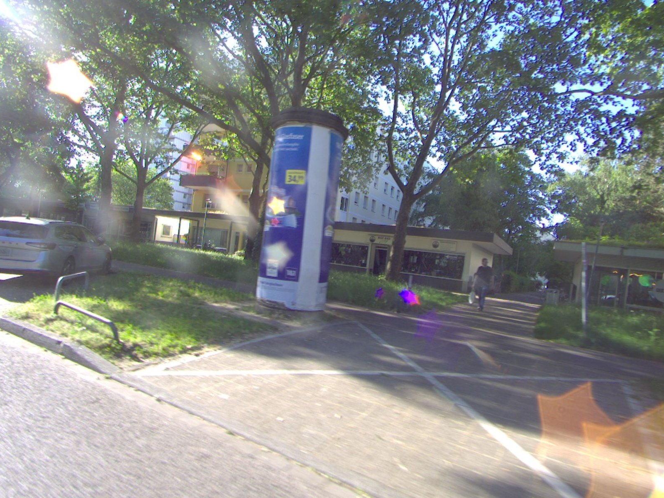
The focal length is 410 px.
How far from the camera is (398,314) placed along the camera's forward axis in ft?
34.3

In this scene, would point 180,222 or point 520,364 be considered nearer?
point 520,364

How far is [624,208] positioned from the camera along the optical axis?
35396mm

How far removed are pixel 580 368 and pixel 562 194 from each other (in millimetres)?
41776

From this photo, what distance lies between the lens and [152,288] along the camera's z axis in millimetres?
10336

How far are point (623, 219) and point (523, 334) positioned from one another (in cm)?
3280

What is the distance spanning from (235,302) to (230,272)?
7.13 meters

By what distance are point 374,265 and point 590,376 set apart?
84.8ft

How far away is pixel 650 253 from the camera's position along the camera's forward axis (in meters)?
20.5

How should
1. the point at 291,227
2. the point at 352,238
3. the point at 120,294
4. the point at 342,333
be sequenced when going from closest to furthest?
the point at 342,333 < the point at 291,227 < the point at 120,294 < the point at 352,238

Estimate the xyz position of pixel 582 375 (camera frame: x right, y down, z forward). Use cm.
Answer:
(383, 186, 627)

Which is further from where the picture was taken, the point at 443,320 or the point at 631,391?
the point at 443,320

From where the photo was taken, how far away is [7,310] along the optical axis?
677 centimetres

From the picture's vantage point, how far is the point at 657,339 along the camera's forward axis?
881 centimetres

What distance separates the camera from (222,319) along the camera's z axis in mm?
7096

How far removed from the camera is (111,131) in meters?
23.2

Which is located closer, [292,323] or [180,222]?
[292,323]

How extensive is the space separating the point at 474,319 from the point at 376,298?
276 cm

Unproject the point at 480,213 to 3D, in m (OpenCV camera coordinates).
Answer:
(12.63, -2.90, 35.22)

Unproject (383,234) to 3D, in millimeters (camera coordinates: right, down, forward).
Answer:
(3475, -922, 27813)

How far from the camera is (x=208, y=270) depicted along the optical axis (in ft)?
49.8

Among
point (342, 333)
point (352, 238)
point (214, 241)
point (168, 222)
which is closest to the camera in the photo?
point (342, 333)

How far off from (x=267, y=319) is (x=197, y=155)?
112ft
